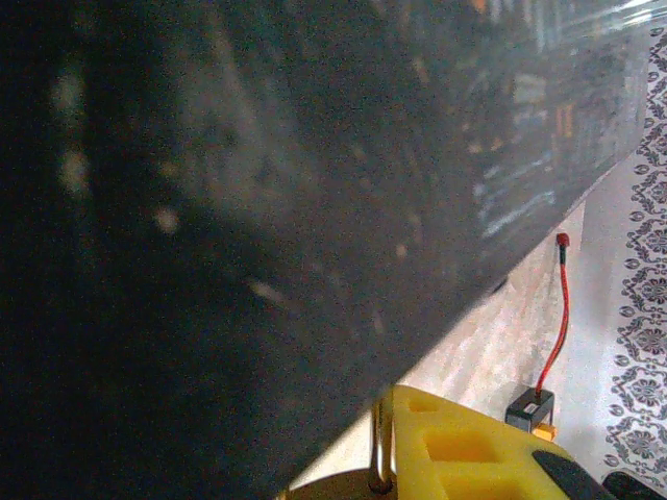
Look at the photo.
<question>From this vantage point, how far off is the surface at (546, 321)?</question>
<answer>15.1 in</answer>
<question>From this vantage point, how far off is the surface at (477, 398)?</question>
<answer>10.6 in</answer>
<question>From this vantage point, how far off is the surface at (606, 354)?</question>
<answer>19.8 in</answer>
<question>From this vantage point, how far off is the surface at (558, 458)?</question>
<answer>2.4 in</answer>
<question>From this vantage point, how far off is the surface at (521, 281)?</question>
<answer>12.5 in</answer>
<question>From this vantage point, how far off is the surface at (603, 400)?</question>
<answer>19.6 in</answer>
